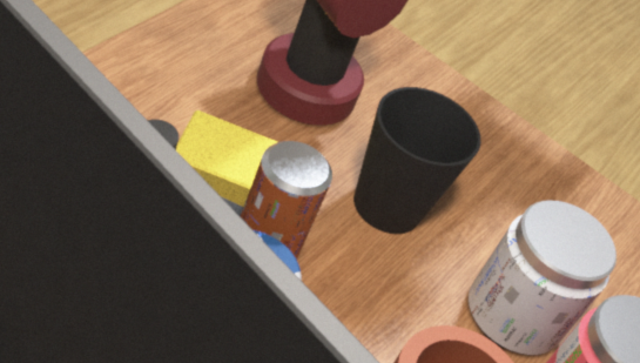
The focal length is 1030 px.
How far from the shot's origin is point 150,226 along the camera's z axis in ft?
0.883

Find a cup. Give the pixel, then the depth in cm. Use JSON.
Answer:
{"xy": [404, 176], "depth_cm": 84.2}

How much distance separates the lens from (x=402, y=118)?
2.949ft

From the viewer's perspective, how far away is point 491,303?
32.91 inches

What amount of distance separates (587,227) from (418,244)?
15.2cm

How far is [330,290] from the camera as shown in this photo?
841 mm

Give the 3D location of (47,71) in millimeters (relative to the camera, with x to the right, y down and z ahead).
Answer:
(-74, -30, 277)

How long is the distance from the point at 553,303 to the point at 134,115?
1.943 feet

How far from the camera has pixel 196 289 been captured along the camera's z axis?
265mm

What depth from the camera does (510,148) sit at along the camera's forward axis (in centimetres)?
103.3

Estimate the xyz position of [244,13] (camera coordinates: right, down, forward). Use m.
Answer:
(-0.077, -0.172, 1.056)

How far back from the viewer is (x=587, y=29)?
241.9cm

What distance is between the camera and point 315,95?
3.104 feet
